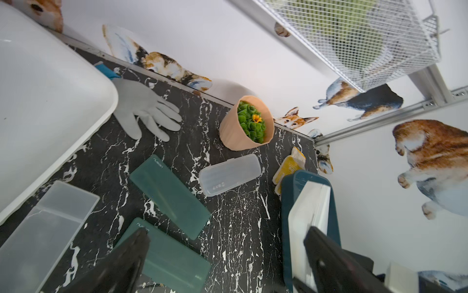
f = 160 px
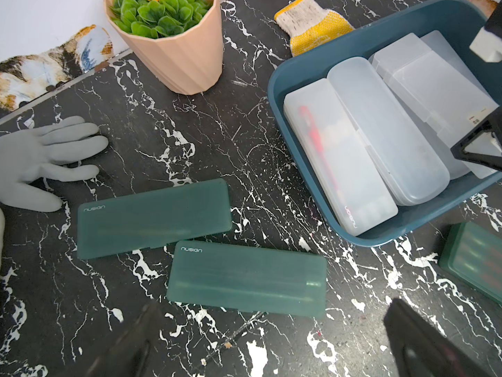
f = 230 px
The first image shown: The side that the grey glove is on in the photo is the left.
